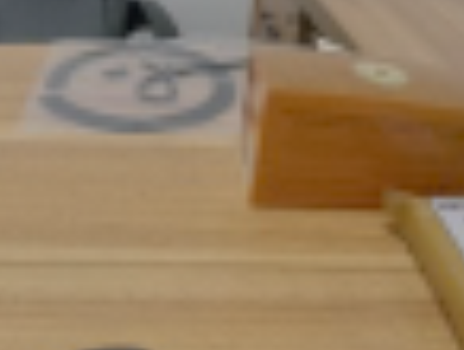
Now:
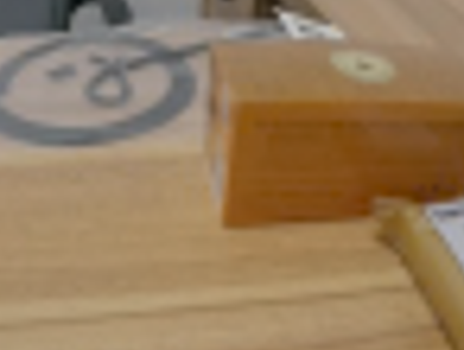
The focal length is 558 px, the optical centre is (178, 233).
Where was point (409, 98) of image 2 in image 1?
[419, 101]
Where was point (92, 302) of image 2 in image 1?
[128, 252]
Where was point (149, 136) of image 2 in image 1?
[190, 130]
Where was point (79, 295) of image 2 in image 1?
[117, 246]
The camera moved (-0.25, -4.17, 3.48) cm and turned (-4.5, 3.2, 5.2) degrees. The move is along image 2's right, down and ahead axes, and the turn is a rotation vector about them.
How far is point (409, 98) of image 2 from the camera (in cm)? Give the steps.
Same point in image 1: (419, 101)
Lens distortion: too large to triangulate
Estimated depth ≈ 25.6 cm
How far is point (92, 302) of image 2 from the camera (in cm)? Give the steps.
Same point in image 1: (128, 252)
Lens distortion: small
With the camera's turn undone = (128, 252) rotated by (4.5, -3.2, -5.2) degrees = (96, 214)
Parallax in y = 214 − 302 = -88 px
Pixels from centre = 214 − 233 = -19 px
Depth = (focal length × move down − pixels from centre × move ahead) ÷ parallax = (558 × (-4.17) − (-19) × 3.48) ÷ (-88) = (-2326.86 − (-66.12)) ÷ (-88) = -2260.74 ÷ (-88) = 25.7 cm
